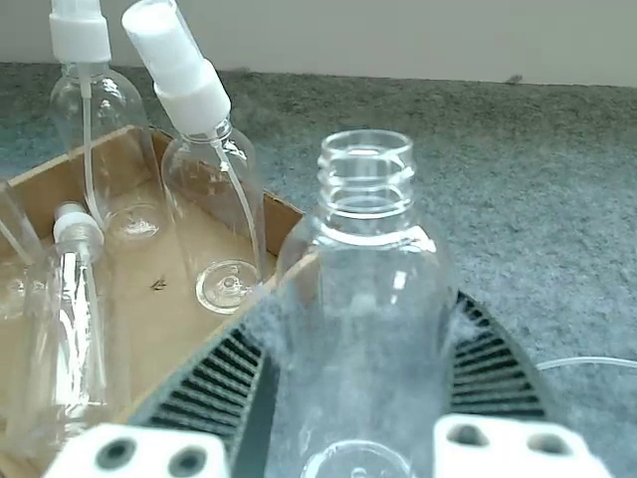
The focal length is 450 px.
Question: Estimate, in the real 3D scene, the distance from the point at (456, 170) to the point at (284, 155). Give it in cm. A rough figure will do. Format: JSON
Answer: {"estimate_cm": 13}

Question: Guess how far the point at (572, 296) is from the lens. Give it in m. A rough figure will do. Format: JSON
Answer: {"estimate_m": 0.26}

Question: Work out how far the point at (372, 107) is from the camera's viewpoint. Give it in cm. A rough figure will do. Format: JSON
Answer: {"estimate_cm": 40}

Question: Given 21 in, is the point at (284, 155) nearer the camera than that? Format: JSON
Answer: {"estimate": true}

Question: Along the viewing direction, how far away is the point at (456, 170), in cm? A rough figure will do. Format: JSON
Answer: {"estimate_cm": 34}

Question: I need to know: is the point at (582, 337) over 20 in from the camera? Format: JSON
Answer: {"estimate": false}

